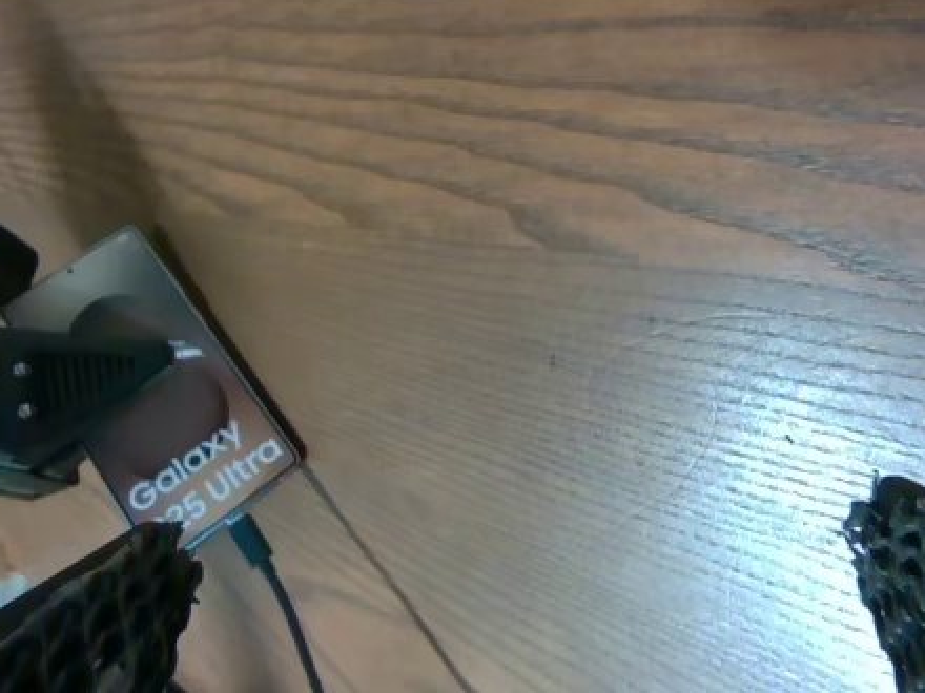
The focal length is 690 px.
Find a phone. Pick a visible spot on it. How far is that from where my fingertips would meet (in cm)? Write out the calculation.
Where the fingertips would meet: at (496, 562), depth ≈ 9.5 cm
Phone: at (194, 452), depth ≈ 32.0 cm
Forward = object depth − fingertip depth = 32.0 − 9.5 = 22.5 cm
Right of the fingertips ≈ -14.3 cm
Down from the fingertips ≈ 3.2 cm
Straight-line distance = √(forward² + right² + down²) = √(22.5² + (-14.3)² + 3.2²) = 26.9 cm
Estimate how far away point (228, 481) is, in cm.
31.8
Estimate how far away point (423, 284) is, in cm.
24.3
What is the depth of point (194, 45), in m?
0.293
